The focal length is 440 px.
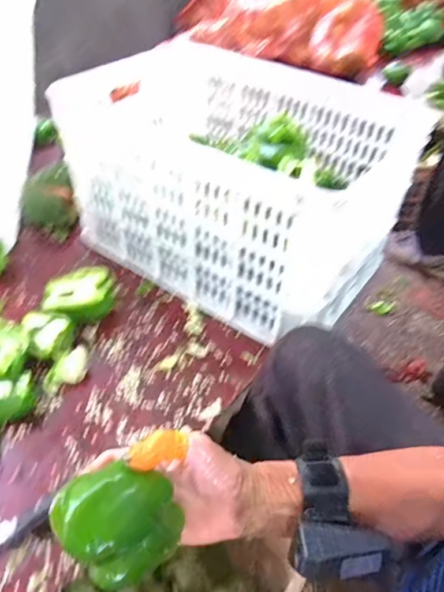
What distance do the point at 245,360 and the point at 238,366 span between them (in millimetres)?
14

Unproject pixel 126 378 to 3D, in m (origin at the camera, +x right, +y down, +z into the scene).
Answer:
(-0.140, 0.121, 0.645)

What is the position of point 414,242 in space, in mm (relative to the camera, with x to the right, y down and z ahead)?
(596, -165, 1384)

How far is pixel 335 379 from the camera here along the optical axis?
1.723ft

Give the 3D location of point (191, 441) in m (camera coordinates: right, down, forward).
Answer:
(-0.023, 0.111, 0.335)

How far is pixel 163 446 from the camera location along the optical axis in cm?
32.7

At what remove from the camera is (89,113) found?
29.51 inches

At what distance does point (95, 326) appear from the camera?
70.6 cm

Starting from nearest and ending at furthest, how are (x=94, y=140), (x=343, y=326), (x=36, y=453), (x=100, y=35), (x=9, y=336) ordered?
(x=36, y=453) → (x=9, y=336) → (x=94, y=140) → (x=343, y=326) → (x=100, y=35)

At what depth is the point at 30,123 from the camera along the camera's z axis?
105.1 centimetres

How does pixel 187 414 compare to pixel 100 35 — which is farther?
pixel 100 35

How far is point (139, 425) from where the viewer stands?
23.19 inches

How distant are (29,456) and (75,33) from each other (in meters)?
1.282

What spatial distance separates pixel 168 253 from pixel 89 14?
114.7cm

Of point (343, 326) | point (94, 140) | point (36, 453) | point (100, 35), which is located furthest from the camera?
point (100, 35)

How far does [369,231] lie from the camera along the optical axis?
74.0 centimetres

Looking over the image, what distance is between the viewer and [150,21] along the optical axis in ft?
5.169

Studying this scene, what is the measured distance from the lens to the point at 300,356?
1.749ft

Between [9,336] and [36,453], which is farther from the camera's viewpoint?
[9,336]

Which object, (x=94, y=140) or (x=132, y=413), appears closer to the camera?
(x=132, y=413)

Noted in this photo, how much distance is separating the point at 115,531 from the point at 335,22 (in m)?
1.766

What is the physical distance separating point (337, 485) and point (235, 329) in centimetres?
39.8

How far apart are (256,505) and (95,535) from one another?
12.2cm
